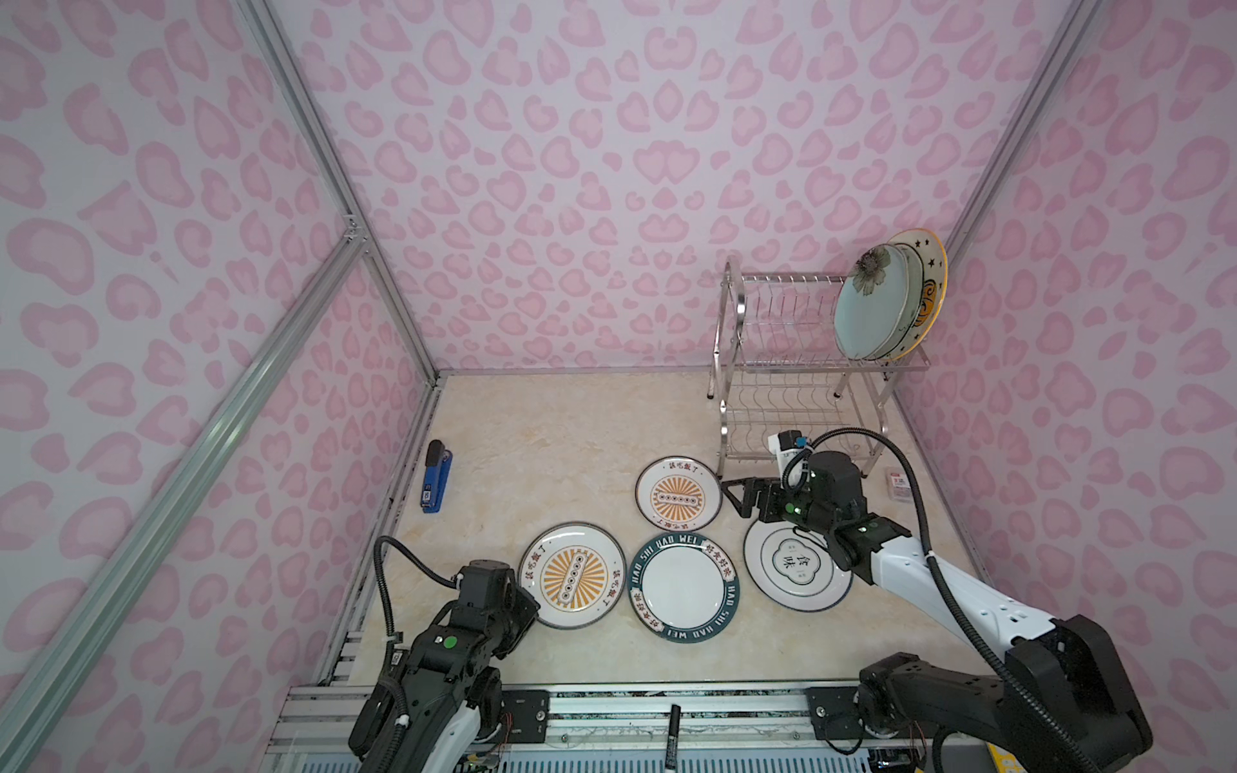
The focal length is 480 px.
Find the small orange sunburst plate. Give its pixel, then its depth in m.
(681, 493), 0.998 m
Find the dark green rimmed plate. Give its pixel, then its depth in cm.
(681, 589), 86.8 cm
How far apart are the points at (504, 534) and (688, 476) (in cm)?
39.2
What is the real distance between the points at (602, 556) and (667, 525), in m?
0.14
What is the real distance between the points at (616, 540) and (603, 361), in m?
0.51
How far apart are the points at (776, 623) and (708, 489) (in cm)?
28.1
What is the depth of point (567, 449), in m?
1.08
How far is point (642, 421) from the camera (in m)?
1.14
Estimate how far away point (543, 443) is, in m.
1.10
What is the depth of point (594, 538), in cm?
92.3
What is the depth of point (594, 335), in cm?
118.8
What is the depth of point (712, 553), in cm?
90.6
